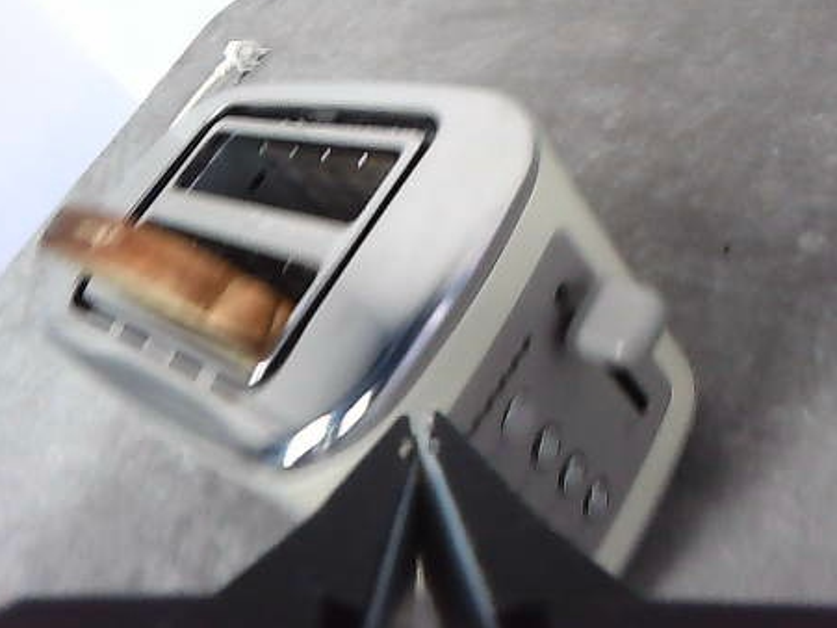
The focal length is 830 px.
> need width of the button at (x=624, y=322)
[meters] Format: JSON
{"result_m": 0.023}
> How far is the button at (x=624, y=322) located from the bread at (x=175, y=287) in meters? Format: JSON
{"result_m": 0.149}
